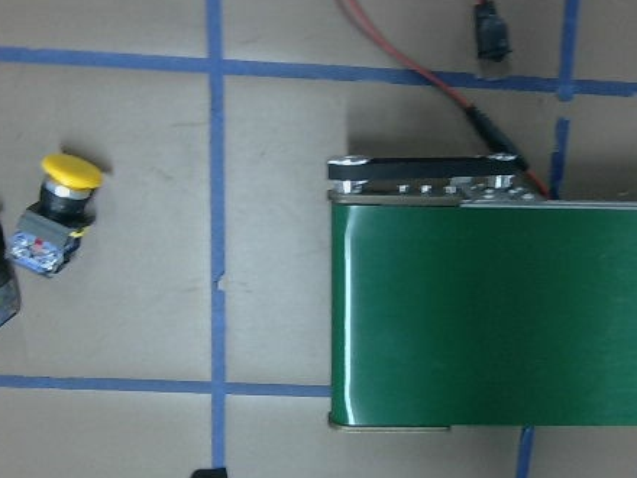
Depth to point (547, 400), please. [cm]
I'd estimate 43.5 cm.
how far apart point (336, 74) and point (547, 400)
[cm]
Around 26.1 cm, point to point.
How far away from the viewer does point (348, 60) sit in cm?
That's 45.7 cm.
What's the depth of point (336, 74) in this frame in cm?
Maybe 46.0 cm.
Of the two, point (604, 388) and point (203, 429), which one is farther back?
That would be point (203, 429).
